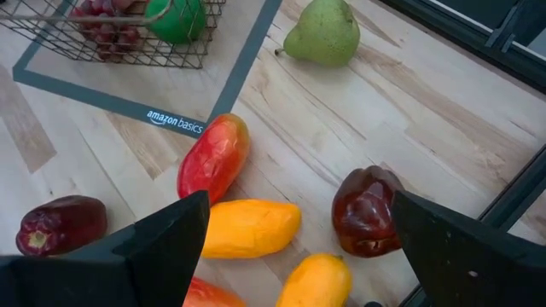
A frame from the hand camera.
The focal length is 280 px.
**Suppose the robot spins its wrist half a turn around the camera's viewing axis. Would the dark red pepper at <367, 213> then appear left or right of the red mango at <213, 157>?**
Left

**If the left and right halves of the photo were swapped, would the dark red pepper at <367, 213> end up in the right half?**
No

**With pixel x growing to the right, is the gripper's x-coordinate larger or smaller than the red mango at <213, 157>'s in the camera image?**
Larger

